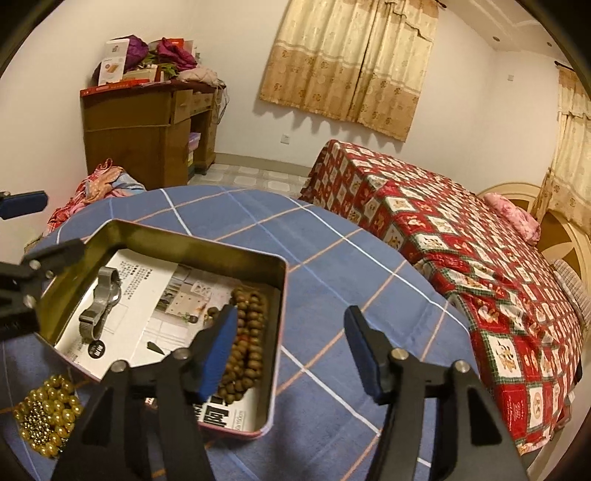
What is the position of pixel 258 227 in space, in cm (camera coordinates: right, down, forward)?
(-4.1, -3.4, 30.8)

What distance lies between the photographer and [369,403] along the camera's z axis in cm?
15.3

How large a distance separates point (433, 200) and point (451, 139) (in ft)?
7.031

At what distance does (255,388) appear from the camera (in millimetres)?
146

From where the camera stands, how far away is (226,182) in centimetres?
179.1

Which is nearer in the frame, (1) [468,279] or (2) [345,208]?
(1) [468,279]

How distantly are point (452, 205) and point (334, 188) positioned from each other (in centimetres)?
58.3

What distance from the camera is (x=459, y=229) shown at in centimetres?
51.2

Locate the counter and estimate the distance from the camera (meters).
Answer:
[332, 237], 0.326 meters

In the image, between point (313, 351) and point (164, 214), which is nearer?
point (313, 351)

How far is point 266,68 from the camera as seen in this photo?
5.050 ft

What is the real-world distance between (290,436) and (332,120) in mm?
2306

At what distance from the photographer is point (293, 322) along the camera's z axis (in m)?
0.209

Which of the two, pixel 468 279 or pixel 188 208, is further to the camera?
pixel 468 279

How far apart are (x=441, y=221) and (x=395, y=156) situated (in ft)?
6.602

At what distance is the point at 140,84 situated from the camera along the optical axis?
648mm

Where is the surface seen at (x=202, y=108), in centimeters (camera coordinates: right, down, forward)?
(-61.2, -101.7, 128.7)

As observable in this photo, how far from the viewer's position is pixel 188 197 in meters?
0.321
